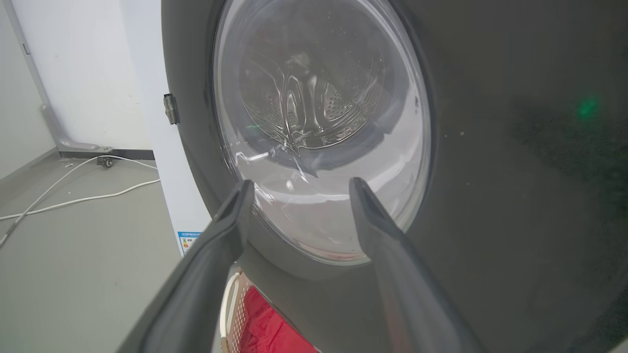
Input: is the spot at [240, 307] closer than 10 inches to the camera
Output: no
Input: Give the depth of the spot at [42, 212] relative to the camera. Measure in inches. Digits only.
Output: 30.3
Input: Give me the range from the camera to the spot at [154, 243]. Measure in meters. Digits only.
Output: 0.711
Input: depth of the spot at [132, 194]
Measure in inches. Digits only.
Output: 35.2
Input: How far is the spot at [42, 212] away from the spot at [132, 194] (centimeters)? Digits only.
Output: 27.3
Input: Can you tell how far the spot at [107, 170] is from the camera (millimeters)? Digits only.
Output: 1012
